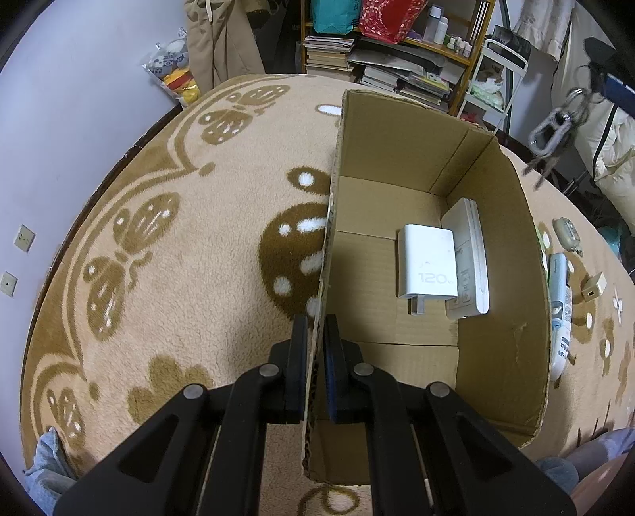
Query: How far is the open cardboard box at column 492, row 167 from the white charger at column 427, row 264? Report lengths in inches.
Result: Close to 4.4 in.
Query: Compare the spot at column 513, row 322 with the open cardboard box at column 492, row 167: which one is closer to the camera?
Result: The spot at column 513, row 322 is in front.
Query: Give me the range from the camera to the spot at column 256, row 200. Report lengths in inches.
Result: Close to 9.7 in.
